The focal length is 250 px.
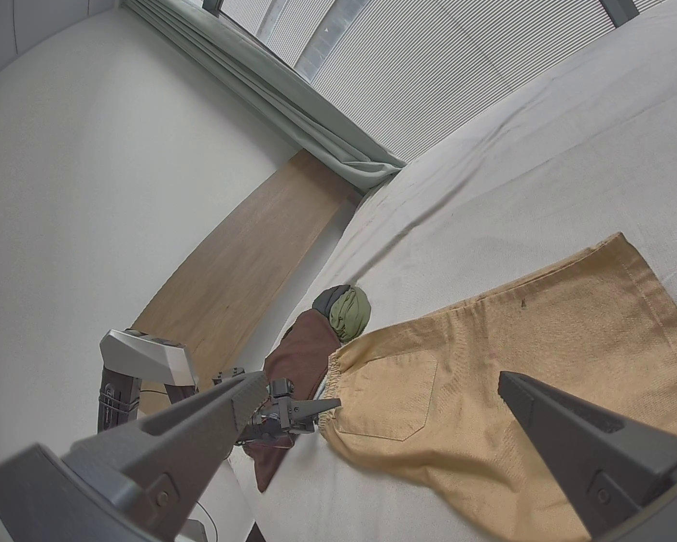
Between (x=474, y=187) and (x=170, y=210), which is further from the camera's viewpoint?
(x=170, y=210)

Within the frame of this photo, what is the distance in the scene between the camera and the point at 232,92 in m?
1.281

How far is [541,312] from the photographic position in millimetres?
214

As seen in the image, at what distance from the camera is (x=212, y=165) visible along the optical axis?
114.3 centimetres

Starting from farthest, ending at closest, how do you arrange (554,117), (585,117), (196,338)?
(196,338) > (554,117) > (585,117)

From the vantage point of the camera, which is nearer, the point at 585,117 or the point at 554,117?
the point at 585,117

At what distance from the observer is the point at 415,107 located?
0.998 meters

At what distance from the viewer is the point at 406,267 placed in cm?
53.7

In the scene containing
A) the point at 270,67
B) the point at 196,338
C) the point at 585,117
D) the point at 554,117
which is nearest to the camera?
the point at 585,117

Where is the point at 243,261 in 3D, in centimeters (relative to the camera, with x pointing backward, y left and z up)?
(-107.1, 41.0, 3.6)

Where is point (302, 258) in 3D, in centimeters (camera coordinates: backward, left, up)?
(-119.4, 17.3, 5.7)

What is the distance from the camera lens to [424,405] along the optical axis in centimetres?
26.3

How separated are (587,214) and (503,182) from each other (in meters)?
0.226

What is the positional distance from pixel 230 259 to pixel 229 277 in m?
0.078

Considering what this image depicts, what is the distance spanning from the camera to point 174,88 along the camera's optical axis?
1117mm

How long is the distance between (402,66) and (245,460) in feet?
5.030

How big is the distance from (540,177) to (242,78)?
1.492 metres

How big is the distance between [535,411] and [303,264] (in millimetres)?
1177

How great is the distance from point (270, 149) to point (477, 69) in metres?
1.122

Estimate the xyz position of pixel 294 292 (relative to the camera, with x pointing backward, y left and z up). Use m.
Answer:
(-1.152, 0.202, -0.100)

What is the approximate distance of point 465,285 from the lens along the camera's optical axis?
353 mm

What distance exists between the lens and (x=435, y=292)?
0.406m

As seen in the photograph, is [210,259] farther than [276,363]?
Yes
